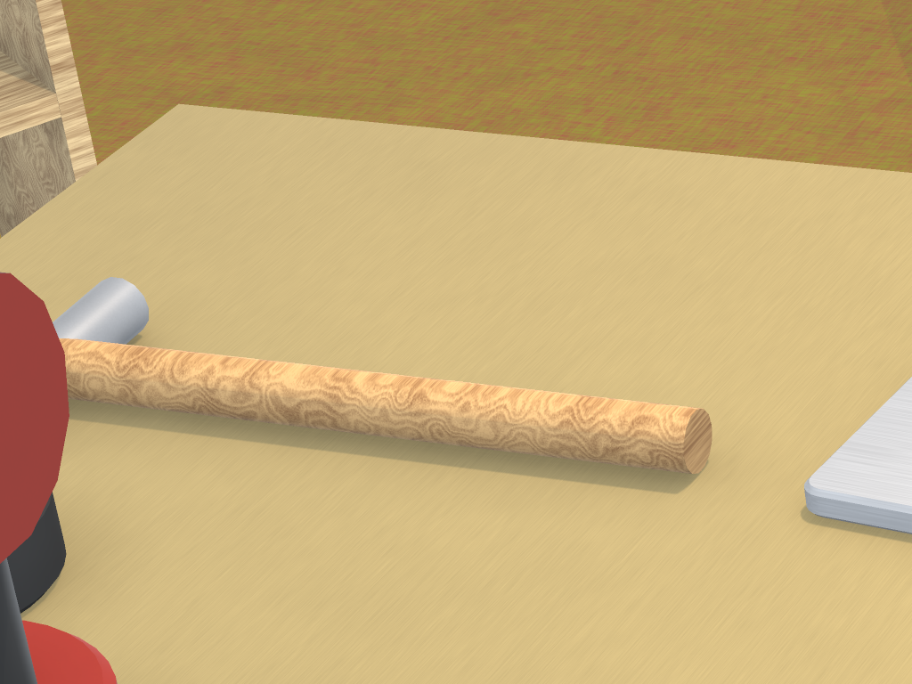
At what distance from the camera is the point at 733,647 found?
1286 mm

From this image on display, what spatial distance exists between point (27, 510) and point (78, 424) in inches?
11.98

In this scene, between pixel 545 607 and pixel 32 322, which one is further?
pixel 545 607

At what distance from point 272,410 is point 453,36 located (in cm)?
251.3

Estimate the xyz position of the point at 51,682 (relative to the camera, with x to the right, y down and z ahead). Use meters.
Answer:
(-0.138, 0.116, 1.267)

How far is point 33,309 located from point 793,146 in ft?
7.959

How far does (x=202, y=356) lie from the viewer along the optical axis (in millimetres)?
1493

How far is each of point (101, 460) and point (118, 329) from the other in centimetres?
8.7

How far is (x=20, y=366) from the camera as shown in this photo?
47.21 inches

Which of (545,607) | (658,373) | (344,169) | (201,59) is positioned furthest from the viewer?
(201,59)

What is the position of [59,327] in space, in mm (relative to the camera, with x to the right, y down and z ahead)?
(-164, -6, 1535)

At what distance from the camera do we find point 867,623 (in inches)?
50.64

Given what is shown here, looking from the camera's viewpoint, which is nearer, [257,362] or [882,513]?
[882,513]

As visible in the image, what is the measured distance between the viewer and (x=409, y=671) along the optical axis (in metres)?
1.305

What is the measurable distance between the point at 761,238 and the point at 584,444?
0.201m

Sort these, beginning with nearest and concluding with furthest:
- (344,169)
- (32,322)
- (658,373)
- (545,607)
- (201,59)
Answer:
1. (32,322)
2. (545,607)
3. (658,373)
4. (344,169)
5. (201,59)

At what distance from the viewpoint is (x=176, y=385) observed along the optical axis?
1490mm

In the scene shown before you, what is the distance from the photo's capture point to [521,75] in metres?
3.837

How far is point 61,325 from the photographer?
5.041 ft

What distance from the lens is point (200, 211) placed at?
168.1cm

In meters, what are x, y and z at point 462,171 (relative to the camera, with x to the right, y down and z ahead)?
(0.003, -0.077, 1.675)

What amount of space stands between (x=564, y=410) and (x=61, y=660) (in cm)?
23.4

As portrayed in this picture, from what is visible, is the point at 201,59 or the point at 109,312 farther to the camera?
the point at 201,59
